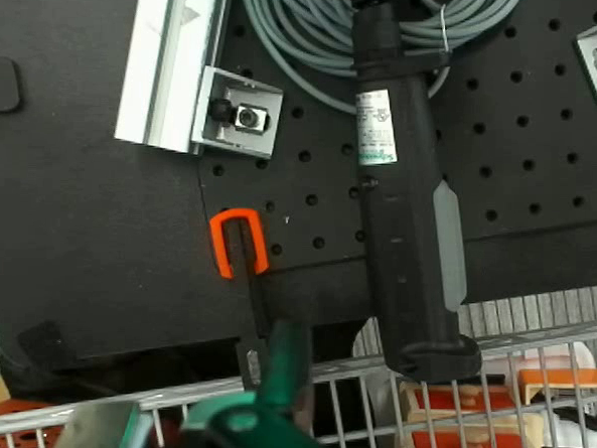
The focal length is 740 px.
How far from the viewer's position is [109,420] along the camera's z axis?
11.7 cm

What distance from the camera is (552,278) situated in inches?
17.18

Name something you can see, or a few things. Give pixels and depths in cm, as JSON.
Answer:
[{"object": "black pegboard plate", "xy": [544, 166], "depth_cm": 42.5}]

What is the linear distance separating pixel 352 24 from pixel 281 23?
0.063m

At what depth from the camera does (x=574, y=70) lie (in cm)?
41.9

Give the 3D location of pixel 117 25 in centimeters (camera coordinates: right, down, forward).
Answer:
(-10.5, -11.7, 46.1)

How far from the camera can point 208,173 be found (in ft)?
1.488

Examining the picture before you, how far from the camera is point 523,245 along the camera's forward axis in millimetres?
436

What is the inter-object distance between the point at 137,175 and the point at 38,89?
77 millimetres

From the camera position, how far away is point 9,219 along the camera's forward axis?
47.4 centimetres

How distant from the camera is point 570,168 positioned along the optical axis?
1.387ft

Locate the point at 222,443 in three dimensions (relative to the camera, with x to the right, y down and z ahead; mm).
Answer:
(-11, 33, 112)

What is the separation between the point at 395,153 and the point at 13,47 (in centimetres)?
24.1

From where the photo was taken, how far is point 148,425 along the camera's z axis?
11.7cm

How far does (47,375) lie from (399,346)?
9.06 inches
